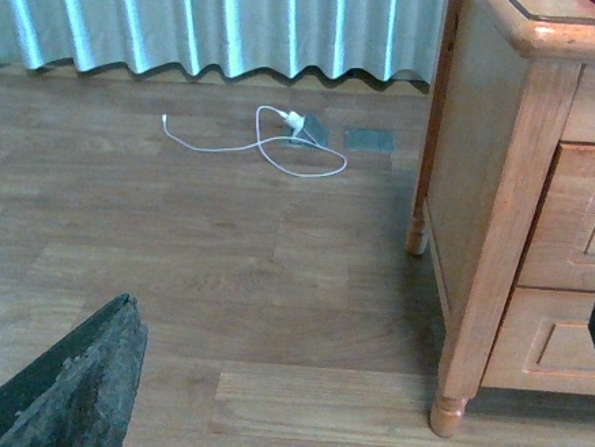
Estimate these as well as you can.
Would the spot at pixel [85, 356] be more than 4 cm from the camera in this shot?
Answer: yes
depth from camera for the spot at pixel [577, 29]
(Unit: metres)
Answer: 0.355
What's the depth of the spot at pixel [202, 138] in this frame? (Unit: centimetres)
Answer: 131.8
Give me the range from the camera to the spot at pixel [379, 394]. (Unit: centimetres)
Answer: 72.9
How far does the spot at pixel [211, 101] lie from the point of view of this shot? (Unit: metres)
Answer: 1.497
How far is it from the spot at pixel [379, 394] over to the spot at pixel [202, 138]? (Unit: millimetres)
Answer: 808
